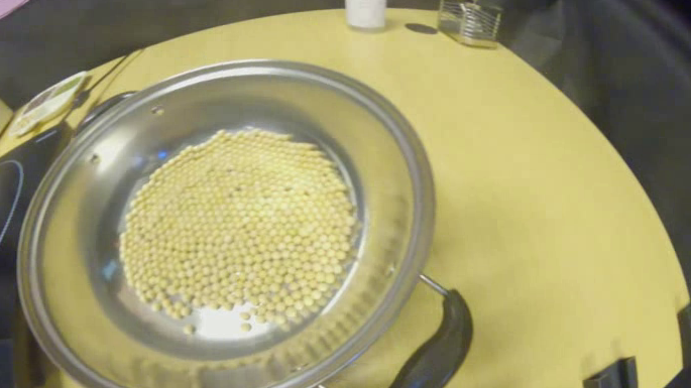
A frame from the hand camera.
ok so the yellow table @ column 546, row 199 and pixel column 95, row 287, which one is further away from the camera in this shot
The yellow table @ column 546, row 199.

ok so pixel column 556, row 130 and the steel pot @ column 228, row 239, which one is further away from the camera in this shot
Pixel column 556, row 130.

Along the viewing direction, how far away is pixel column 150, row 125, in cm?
23.7 cm.

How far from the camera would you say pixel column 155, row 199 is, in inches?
9.1 in.

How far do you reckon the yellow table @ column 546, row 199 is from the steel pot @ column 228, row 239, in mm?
280 mm.

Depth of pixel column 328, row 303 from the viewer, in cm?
18.5 cm.

